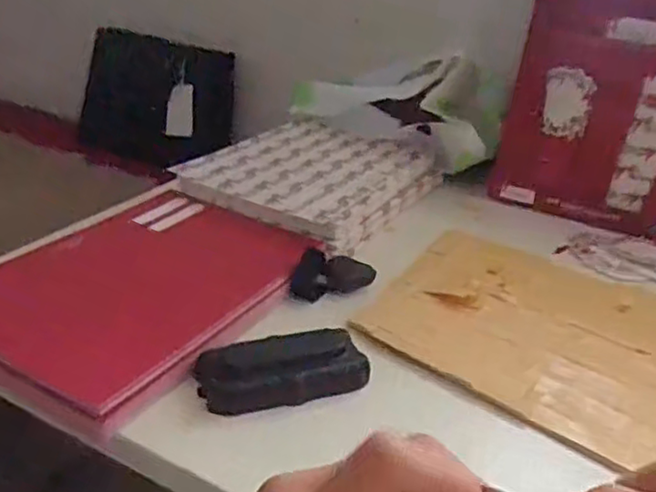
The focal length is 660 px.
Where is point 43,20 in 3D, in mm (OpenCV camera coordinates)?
(-458, -362, 1066)

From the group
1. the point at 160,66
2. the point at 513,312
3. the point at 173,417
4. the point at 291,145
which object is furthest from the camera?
the point at 160,66

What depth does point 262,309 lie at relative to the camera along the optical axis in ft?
1.629

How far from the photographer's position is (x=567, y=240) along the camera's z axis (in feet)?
2.183

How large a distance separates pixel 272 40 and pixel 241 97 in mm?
119

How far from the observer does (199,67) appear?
108.2 cm

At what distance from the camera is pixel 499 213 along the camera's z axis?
70.7 cm

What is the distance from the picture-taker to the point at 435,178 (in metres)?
0.756

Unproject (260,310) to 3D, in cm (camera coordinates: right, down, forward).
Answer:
(-5.1, 4.8, 49.5)

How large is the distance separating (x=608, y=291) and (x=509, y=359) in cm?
16.3

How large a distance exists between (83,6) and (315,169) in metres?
0.636

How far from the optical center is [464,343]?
482mm

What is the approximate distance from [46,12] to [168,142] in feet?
0.903

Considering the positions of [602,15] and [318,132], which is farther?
[318,132]

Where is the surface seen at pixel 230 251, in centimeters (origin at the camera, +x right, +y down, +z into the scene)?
(-8.5, 0.4, 58.3)

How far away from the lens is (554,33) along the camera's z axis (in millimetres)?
670

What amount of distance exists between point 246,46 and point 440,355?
895 mm

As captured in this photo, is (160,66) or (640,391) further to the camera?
(160,66)

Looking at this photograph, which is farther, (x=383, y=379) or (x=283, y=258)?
(x=283, y=258)

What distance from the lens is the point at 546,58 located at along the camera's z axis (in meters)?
0.680

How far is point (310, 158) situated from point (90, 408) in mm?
395

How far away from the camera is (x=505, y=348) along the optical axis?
48.1 cm

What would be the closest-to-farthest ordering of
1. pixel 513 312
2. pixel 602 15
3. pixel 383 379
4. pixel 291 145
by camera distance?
pixel 383 379, pixel 513 312, pixel 602 15, pixel 291 145
